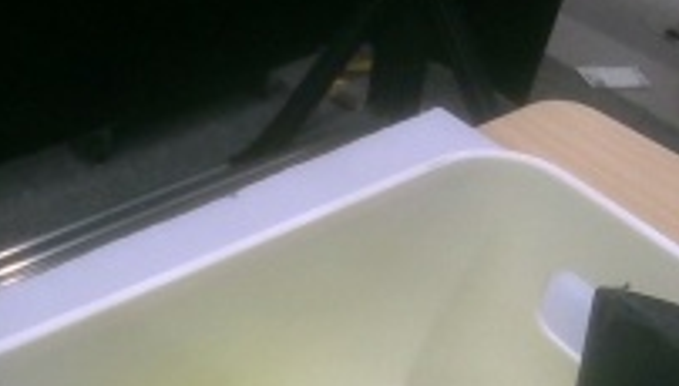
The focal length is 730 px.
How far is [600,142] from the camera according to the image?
1.380 feet

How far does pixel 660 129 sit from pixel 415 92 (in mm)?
521

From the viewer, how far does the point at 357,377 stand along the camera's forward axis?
0.23 metres

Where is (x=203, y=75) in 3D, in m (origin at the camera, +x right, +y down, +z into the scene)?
(-0.254, -0.216, 1.352)

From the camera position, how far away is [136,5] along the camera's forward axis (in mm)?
1177

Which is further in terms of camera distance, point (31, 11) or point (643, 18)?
point (643, 18)

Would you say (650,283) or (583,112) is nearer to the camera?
(650,283)

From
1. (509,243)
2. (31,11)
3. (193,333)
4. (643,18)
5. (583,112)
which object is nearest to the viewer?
(193,333)

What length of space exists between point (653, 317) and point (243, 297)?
0.342 feet

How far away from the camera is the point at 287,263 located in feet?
0.57

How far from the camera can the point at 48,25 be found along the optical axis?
1101mm

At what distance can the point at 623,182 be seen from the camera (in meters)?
0.39

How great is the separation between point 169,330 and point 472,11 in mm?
1315

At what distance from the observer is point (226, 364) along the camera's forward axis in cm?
18.0

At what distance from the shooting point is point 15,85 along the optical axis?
1125mm

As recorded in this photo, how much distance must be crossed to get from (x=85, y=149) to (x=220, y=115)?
0.963ft

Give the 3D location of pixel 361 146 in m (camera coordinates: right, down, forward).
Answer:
(0.009, -0.022, 0.362)

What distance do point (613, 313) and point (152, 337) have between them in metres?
0.10

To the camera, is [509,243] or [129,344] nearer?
[129,344]

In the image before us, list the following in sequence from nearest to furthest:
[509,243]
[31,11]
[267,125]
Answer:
[509,243] < [31,11] < [267,125]

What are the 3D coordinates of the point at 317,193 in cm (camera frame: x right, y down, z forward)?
(-1.1, 0.0, 33.3)

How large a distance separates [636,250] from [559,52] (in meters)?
1.82

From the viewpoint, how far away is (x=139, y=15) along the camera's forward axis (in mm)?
1193
